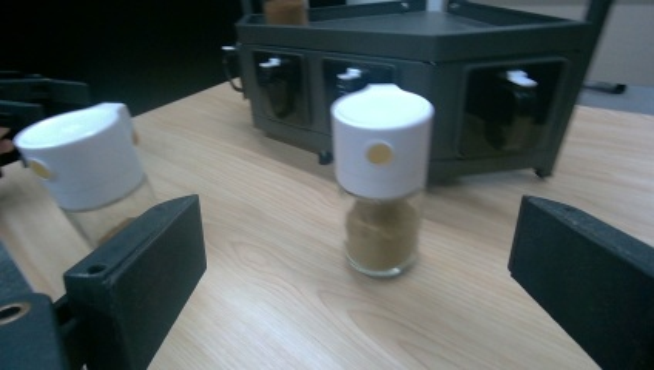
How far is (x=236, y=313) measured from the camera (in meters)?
0.256

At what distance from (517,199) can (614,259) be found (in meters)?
0.302

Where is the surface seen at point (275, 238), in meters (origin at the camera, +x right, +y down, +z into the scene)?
(-0.049, 0.051, 0.324)

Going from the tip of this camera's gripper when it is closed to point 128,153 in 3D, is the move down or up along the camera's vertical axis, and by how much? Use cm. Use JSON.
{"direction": "up", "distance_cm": 3.0}

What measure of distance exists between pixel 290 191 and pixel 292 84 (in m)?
0.127

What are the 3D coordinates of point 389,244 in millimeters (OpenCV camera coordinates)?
(46, 43, 245)

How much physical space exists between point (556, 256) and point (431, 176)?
0.262 meters

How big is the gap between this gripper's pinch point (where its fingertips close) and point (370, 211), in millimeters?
120

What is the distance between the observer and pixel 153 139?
56.4 cm

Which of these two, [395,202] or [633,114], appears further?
[633,114]

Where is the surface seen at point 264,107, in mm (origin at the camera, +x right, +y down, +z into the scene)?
(-84, -106, 456)

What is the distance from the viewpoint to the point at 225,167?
45.6 centimetres

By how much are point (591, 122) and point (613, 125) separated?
24 mm

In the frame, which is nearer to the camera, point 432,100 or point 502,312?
point 502,312

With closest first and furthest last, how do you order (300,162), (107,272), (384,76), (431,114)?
(107,272)
(431,114)
(384,76)
(300,162)

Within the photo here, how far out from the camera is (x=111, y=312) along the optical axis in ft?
0.197

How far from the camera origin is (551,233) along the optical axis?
0.083m

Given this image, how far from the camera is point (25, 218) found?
0.389 metres

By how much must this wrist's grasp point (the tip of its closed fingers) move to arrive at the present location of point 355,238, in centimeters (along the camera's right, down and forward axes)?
(1.3, 3.3, 14.0)

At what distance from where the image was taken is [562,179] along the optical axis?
14.10 inches

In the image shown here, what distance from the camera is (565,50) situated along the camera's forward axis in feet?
0.917

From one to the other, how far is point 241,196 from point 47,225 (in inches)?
8.59

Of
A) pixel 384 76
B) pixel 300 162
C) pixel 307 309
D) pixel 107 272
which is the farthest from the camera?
pixel 300 162

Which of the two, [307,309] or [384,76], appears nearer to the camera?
[307,309]

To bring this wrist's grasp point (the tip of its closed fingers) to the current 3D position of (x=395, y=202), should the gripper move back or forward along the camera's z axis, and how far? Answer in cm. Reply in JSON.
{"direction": "forward", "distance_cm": 11.1}

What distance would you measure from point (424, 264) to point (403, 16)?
40.4 centimetres

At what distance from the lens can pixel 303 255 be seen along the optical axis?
302mm
